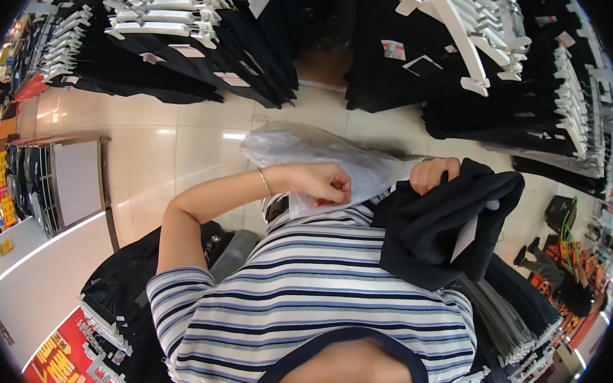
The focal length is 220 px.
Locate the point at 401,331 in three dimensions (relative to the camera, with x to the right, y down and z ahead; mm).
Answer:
(91, 134, 162)

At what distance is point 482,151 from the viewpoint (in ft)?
4.319

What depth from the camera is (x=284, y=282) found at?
198 millimetres

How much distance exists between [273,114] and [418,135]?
98.8 cm

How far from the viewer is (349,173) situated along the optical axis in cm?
42.6

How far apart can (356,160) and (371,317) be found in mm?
381

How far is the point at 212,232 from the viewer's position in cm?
144.3

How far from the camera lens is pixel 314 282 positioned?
0.202 meters

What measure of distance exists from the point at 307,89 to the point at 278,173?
113.9 cm

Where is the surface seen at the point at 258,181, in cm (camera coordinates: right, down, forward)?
(-7.1, -1.5, 32.2)

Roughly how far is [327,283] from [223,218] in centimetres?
152.1

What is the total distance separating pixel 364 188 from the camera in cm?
40.2

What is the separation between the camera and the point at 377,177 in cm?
43.7

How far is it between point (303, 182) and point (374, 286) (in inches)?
7.26

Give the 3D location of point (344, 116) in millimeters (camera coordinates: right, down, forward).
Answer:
(244, -477, 1324)

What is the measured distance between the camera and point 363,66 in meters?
0.736

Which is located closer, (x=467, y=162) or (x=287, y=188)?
(x=467, y=162)

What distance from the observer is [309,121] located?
1.361 meters

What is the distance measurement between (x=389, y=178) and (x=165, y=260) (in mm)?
432
